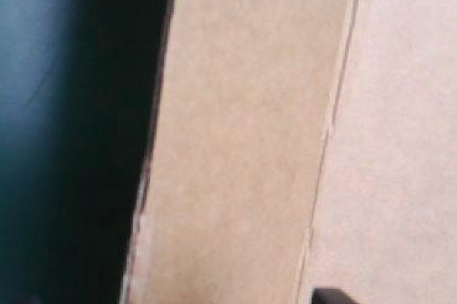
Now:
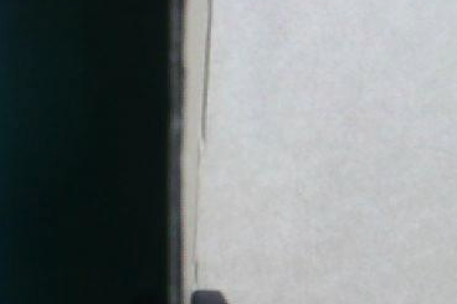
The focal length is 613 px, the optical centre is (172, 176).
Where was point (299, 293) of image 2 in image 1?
[394, 277]
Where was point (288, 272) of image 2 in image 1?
[387, 256]
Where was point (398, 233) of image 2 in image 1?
out of view
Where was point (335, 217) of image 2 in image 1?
[433, 214]
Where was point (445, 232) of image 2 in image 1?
out of view
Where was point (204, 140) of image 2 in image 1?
[333, 126]
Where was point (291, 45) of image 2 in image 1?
[414, 57]
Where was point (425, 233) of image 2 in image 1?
out of view
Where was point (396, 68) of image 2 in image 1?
out of view
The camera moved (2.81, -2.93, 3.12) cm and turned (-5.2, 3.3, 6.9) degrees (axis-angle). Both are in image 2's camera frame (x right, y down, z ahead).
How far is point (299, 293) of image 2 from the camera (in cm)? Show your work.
In image 1: (394, 277)
Lens distortion: small
Without the rotation = (394, 277) rotated by (5.2, -3.3, -6.9) degrees = (360, 195)
Disparity in y = 195 − 293 = -98 px
Pixels from centre = 195 − 176 = 19 px
Depth = (focal length × move down − pixels from centre × move ahead) / disparity = (613 × (-2.93) − 19 × 3.12) / (-98) = (-1796.09 − 59.28) / (-98) = -1855.37 / (-98) = 18.9 cm
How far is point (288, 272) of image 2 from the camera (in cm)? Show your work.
In image 1: (387, 256)
Lens distortion: small
Without the rotation = (387, 256) rotated by (5.2, -3.3, -6.9) degrees = (352, 175)
Disparity in y = 175 − 272 = -97 px
Pixels from centre = 175 − 176 = -1 px
Depth = (focal length × move down − pixels from centre × move ahead) / disparity = (613 × (-2.93) − (-1) × 3.12) / (-97) = (-1796.09 − (-3.12)) / (-97) = -1792.97 / (-97) = 18.5 cm
